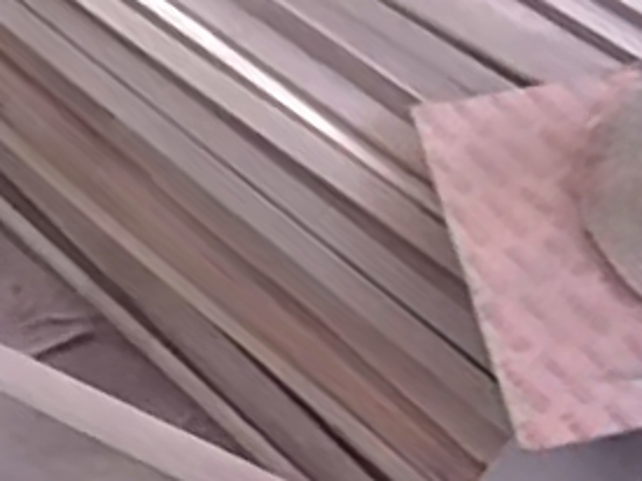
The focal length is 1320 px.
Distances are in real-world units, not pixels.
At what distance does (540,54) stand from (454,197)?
27.5 cm

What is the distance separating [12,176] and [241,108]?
406 millimetres

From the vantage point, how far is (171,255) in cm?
170.4

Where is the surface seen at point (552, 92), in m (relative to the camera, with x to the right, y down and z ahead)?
(0.285, -0.181, 1.647)

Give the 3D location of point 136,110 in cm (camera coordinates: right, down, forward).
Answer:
(-24.0, -16.8, 173.4)

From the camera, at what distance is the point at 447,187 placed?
1.558m

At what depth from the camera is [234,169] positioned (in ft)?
5.441

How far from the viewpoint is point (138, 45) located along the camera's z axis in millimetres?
1761

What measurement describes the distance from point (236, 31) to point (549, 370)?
0.648 metres

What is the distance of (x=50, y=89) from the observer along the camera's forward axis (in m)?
1.825

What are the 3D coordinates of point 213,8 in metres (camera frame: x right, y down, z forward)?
(-0.142, -0.305, 1.769)

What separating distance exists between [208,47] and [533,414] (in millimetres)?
683

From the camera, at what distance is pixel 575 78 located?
5.467ft

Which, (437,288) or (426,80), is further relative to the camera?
(426,80)

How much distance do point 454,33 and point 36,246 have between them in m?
0.669

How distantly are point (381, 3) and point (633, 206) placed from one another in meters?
0.466

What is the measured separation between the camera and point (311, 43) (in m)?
1.730

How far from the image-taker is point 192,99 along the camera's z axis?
1706 mm

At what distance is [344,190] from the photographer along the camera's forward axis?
1.598m
